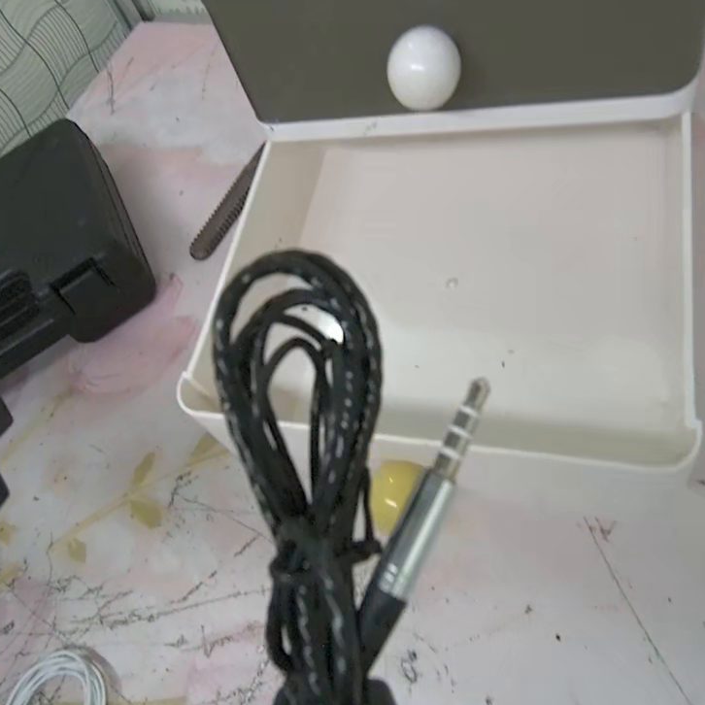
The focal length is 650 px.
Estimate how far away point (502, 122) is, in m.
0.28
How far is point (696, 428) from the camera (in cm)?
20.8
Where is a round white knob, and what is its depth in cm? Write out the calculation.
Position in the image: (421, 63)
Endpoints: (386, 67), (460, 67)
Size in pixels = 460 - 386 = 74 px
Actual size ~ 2.8 cm
Depth = focal length * actual size / size in pixels = 650 * 2.8 / 74 = 24.6 cm
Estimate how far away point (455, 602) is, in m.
0.33
